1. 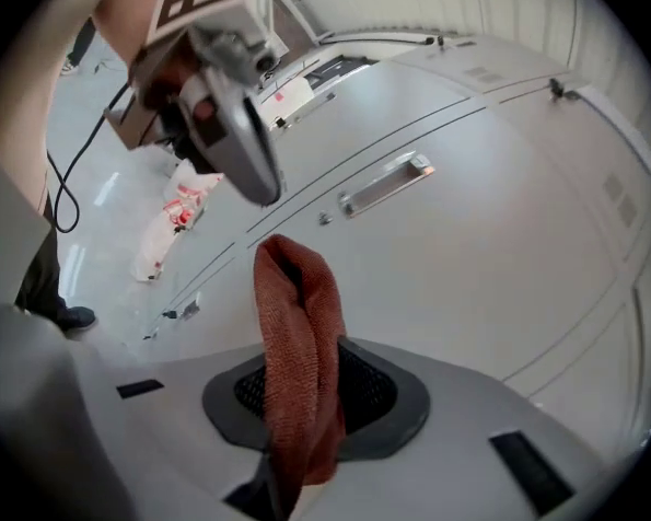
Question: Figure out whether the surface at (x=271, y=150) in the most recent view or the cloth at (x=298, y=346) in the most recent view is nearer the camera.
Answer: the cloth at (x=298, y=346) in the most recent view

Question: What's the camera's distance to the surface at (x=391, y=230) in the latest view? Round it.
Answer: about 16 cm

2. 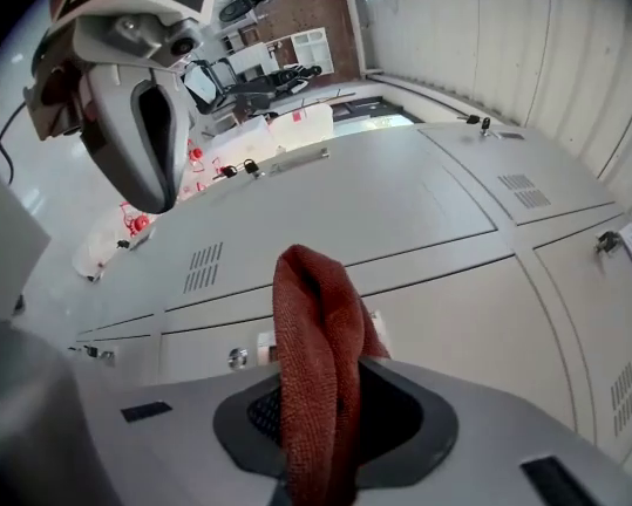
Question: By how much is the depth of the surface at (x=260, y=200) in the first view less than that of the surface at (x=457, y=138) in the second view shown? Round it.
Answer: 11 cm

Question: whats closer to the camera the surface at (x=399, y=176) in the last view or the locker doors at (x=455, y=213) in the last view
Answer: the locker doors at (x=455, y=213) in the last view

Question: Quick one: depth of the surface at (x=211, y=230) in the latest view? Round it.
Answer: about 27 cm

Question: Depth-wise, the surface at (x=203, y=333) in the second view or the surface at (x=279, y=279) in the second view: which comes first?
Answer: the surface at (x=279, y=279) in the second view

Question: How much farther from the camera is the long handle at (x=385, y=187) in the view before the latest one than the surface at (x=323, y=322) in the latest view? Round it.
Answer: 7 cm

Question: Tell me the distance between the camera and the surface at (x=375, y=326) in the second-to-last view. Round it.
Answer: about 14 cm

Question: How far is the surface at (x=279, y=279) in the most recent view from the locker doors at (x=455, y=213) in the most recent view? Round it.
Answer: about 18 cm

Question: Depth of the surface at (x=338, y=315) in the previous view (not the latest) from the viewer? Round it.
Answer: about 10 cm

